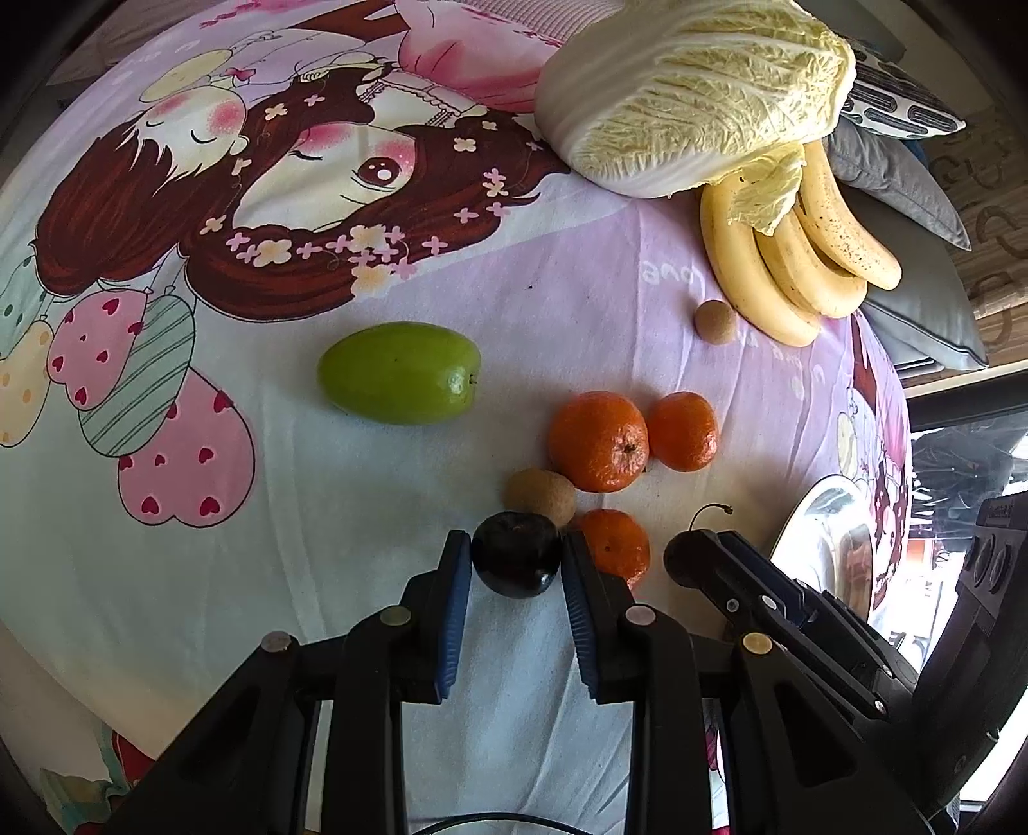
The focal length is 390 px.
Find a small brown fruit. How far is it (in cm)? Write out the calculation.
Position in the image: (533, 491)
Edge pixels: (507, 483), (575, 506)
Size in the image = sqrt((575 - 507)^2 + (506 - 483)^2) = 72 px
Real size: about 2.6 cm
Depth = focal length * real size / size in the image = 390 * 2.6 / 72 = 14.1 cm
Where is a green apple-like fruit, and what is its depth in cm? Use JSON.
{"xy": [394, 372], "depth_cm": 11.8}
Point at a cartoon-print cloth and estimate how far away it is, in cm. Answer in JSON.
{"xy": [283, 178], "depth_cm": 13.1}
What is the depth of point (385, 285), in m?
0.14
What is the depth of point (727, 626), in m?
0.18
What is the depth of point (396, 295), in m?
0.14
